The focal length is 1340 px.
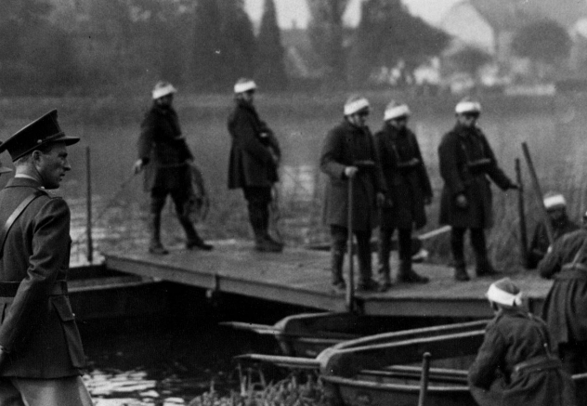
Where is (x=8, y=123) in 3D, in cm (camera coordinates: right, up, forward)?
(-451, 127, 2122)

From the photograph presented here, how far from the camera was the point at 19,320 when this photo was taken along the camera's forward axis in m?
5.21

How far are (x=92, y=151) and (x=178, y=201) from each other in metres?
12.8

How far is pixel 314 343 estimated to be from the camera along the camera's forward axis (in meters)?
12.4

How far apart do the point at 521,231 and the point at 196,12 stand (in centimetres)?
1671

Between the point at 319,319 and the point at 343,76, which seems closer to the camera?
the point at 319,319

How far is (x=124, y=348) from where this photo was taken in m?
15.5

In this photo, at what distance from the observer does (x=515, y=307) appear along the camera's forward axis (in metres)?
9.10

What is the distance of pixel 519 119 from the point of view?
40.9 meters

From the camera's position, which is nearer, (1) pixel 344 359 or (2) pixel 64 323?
(2) pixel 64 323

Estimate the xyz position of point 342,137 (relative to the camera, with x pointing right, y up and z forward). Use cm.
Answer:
(45, 60, 1248)

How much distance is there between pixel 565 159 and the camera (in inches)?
955

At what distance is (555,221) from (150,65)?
47.8 feet

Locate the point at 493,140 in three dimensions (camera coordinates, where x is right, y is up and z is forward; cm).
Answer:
(485, 151, 3251)

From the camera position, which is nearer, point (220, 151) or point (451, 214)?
point (451, 214)

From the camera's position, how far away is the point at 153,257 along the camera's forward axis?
15.9 m

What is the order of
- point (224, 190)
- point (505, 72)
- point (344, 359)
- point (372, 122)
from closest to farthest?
point (344, 359) → point (224, 190) → point (372, 122) → point (505, 72)

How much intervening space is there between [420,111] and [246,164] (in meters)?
26.8

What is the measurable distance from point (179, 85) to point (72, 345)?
994 inches

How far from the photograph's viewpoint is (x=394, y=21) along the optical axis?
4121 cm

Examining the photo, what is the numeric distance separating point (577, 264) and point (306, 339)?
300cm

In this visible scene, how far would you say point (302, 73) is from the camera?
40.1 m

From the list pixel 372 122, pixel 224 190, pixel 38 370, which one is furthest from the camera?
pixel 372 122
